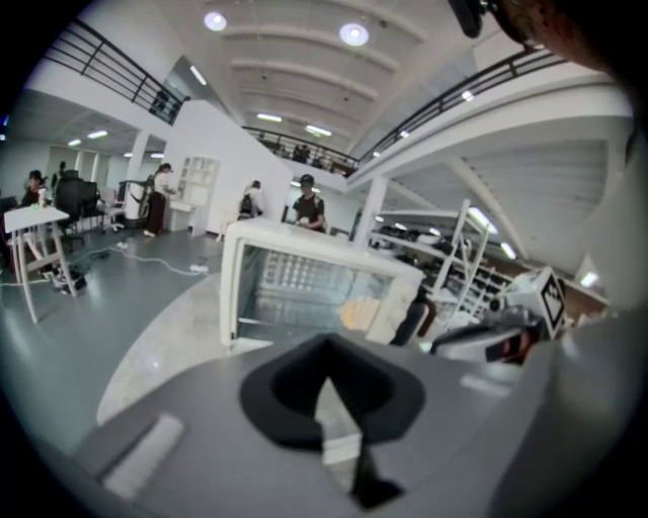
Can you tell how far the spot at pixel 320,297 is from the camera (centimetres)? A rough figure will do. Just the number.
54
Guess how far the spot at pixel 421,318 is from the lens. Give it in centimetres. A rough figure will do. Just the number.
42
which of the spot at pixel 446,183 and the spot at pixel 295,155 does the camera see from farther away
spot at pixel 295,155
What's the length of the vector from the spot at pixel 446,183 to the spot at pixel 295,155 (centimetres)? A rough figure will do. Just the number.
455
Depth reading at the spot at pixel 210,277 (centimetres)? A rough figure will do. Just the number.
50
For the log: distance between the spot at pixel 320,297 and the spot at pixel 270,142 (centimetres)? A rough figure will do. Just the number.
561
